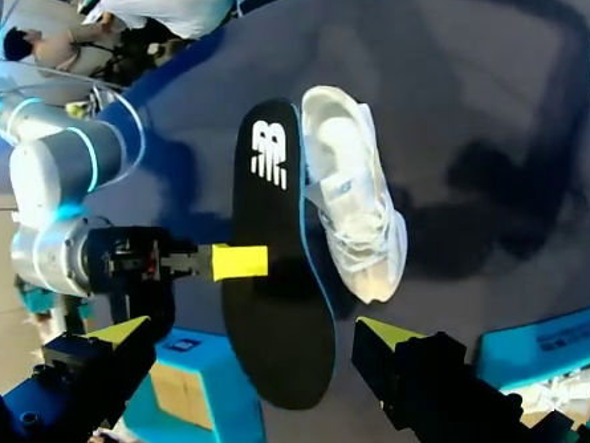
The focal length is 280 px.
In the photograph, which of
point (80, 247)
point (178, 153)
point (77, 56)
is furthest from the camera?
point (77, 56)

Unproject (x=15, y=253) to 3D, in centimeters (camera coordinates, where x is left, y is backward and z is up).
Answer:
(36.3, -22.8, -4.7)

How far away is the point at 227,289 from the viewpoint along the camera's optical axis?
21.5 cm

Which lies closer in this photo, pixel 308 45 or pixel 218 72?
pixel 308 45

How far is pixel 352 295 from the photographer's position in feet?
1.358

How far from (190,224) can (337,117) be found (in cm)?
35.3

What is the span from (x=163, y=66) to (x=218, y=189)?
1.212 ft

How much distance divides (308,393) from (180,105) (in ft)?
1.907

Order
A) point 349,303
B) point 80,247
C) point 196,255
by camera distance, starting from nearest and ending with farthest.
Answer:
point 196,255 < point 80,247 < point 349,303

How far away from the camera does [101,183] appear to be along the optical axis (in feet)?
1.049

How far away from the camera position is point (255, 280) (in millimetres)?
208

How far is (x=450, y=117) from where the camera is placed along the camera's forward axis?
34.1cm

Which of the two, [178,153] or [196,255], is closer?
[196,255]

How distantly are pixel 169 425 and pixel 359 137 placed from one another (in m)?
0.800

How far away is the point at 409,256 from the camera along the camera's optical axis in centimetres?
37.9

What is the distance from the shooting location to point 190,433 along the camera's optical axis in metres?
0.526

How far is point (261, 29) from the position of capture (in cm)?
45.0

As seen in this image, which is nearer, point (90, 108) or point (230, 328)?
point (230, 328)

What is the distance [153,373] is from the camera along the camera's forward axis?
61.5cm

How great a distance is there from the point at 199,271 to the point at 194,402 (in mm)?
574

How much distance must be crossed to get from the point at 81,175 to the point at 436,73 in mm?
514

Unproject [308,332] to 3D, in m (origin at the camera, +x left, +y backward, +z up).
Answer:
(-0.011, -0.196, -0.082)

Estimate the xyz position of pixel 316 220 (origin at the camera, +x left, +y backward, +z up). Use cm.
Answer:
(-3.3, -43.2, 0.1)
